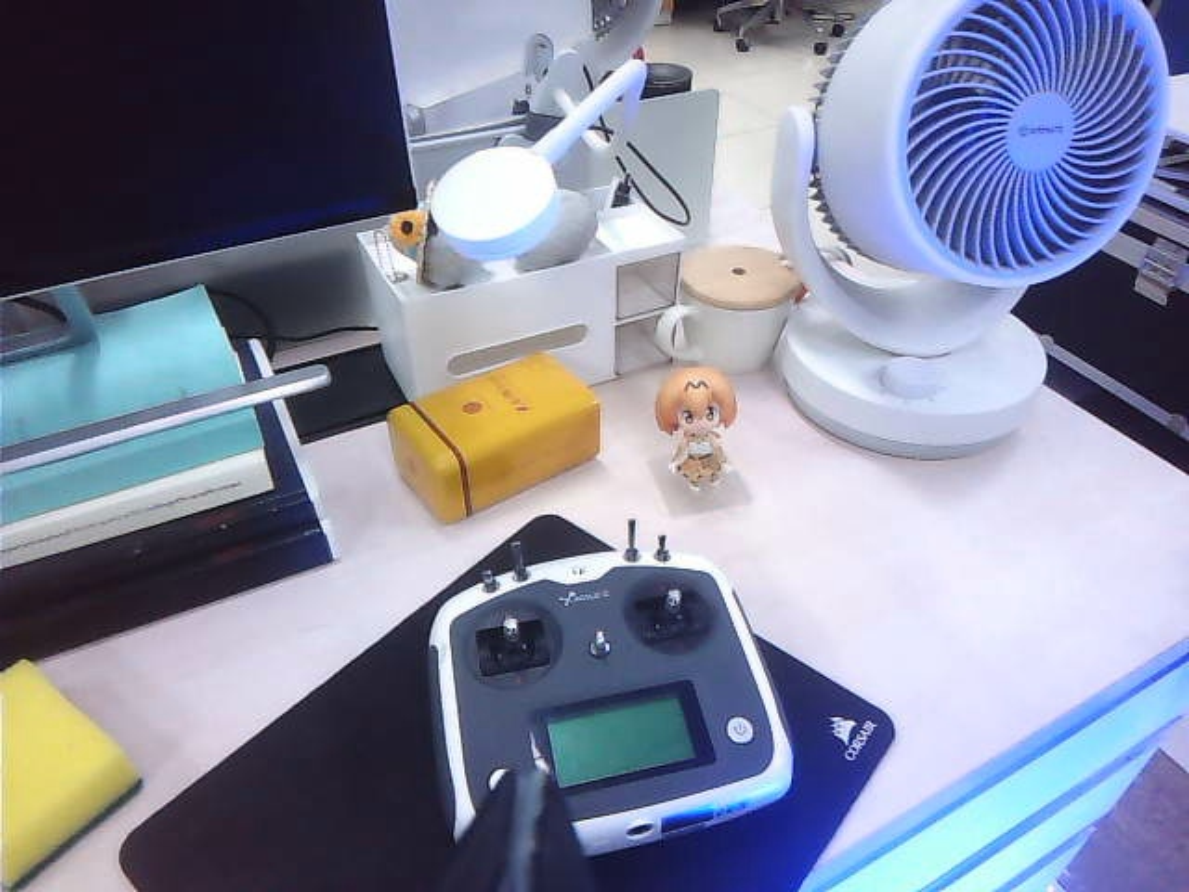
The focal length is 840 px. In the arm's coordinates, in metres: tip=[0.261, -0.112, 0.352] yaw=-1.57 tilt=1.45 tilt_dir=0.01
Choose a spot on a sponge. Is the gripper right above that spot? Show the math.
Sponge: at (54, 770)
Spot straight below the gripper: below the image
Offset right in the image ~ -0.282 m
Offset up in the image ~ 0.188 m
Image right, in the arm's axes = (cos(yaw), sin(yaw)) = (cos(-1.57), sin(-1.57)) = (0.001, -1.000)
Image up, in the arm's axes = (-sin(yaw), cos(yaw)) = (1.000, 0.001)
Move = offset right * image right + offset up * image up = -0.282 * (0.001, -1.000) + 0.188 * (1.000, 0.001) = (0.188, 0.282) m
New position = tip + move = (0.261, -0.112) + (0.188, 0.282) = (0.449, 0.170) m
Distance to move = sqrt(0.188**2 + 0.282**2) = 0.339 m
Lined up (within 0.02 m)? 0.339 >= 0.02, so no
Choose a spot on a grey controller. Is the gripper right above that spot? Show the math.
Grey controller: at (604, 690)
Spot straight below the gripper: below the image
Offset right in the image ~ -0.009 m
Offset up in the image ~ 0.222 m
Image right, in the arm's axes = (cos(yaw), sin(yaw)) = (cos(-1.57), sin(-1.57)) = (0.001, -1.000)
Image up, in the arm's axes = (-sin(yaw), cos(yaw)) = (1.000, 0.001)
Move = offset right * image right + offset up * image up = -0.009 * (0.001, -1.000) + 0.222 * (1.000, 0.001) = (0.222, 0.009) m
New position = tip + move = (0.261, -0.112) + (0.222, 0.009) = (0.483, -0.103) m
Distance to move = sqrt(0.222**2 + 0.009**2) = 0.222 m
Lined up (within 0.02 m)? 0.222 >= 0.02, so no
